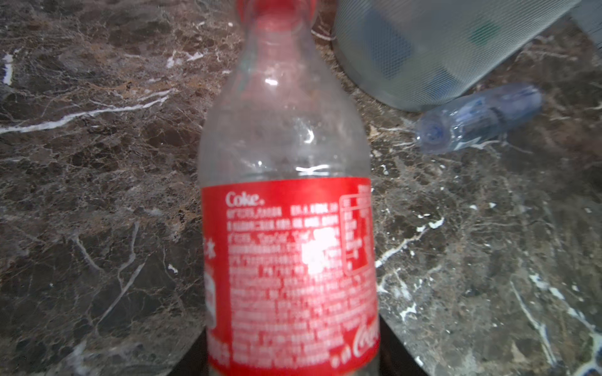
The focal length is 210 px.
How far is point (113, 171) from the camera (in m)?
0.195
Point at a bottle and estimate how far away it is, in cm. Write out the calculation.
Position in the image: (483, 114)
Edge pixels: (471, 94), (487, 139)
Apparent size = √((487 − 471)² + (139 − 94)²) = 48 px
True size ≈ 5.1 cm
Depth = focal length × true size ÷ apparent size = 210 × 5.1 ÷ 48 = 22.3 cm
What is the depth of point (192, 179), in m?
0.205
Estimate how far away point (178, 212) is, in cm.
19.2
